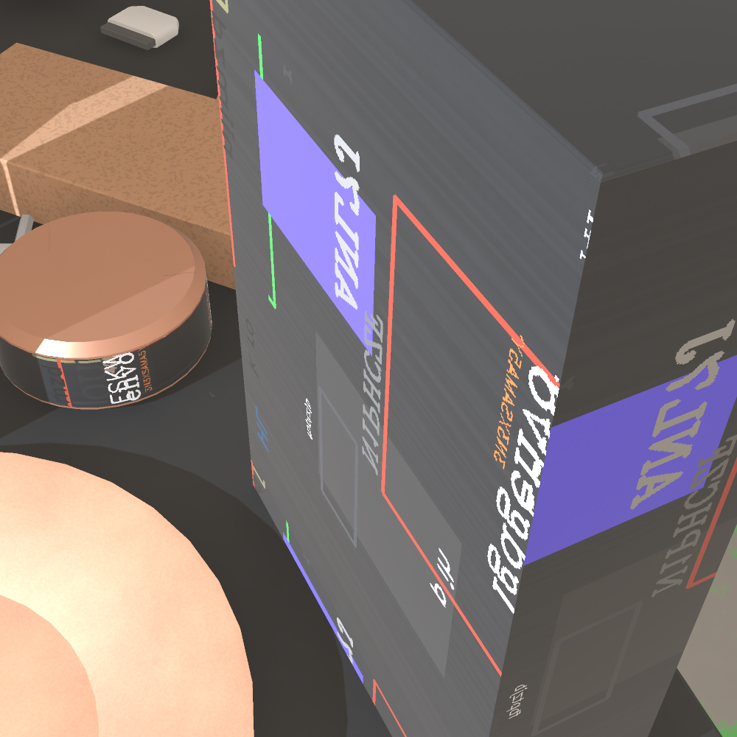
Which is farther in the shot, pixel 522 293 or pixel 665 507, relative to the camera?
pixel 665 507

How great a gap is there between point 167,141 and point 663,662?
325 millimetres

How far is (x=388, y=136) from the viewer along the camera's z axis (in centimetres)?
19.6

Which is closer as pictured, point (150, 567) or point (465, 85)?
point (465, 85)

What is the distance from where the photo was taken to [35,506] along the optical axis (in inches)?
14.50

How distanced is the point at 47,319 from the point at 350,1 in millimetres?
243

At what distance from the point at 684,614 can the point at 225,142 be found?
16.4 cm

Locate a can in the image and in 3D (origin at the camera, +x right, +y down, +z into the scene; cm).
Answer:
(102,309), at (-9.8, -2.2, 40.6)

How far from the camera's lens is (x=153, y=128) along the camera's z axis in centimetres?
49.9

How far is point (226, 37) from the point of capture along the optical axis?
0.261 metres

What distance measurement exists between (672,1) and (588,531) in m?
0.094

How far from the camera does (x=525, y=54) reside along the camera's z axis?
16.2 cm

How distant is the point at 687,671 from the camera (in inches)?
45.93

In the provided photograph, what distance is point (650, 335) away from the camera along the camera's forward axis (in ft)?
0.559

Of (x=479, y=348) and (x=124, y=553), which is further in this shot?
(x=124, y=553)

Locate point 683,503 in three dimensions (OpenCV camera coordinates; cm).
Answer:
(6.1, 2.6, 21.5)

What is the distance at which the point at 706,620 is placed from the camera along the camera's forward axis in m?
1.210

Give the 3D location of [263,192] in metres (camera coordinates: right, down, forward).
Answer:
(-0.026, -0.043, 0.273)
